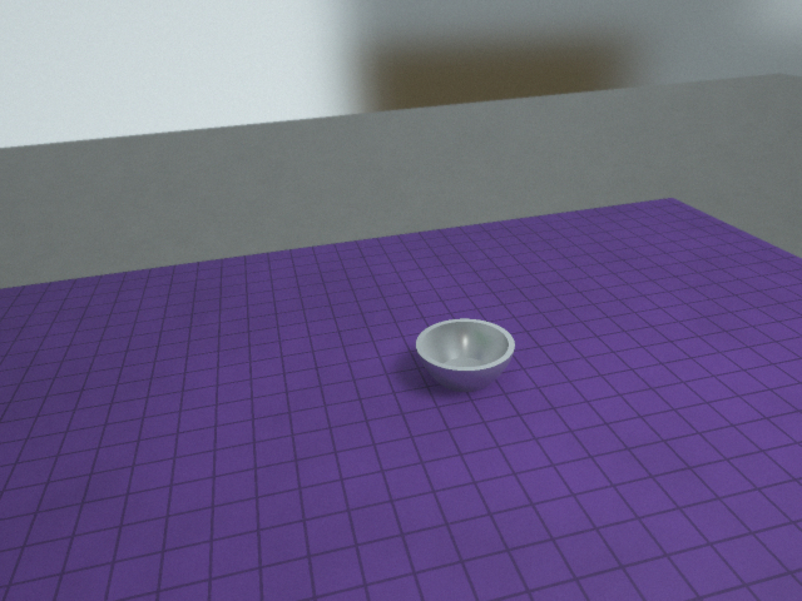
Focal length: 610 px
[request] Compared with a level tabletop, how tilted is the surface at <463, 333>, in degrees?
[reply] 68
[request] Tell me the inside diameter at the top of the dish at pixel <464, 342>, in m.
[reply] 0.05
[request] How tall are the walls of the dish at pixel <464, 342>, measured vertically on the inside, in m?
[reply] 0.02
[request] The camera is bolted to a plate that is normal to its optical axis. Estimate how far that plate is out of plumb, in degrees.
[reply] 28
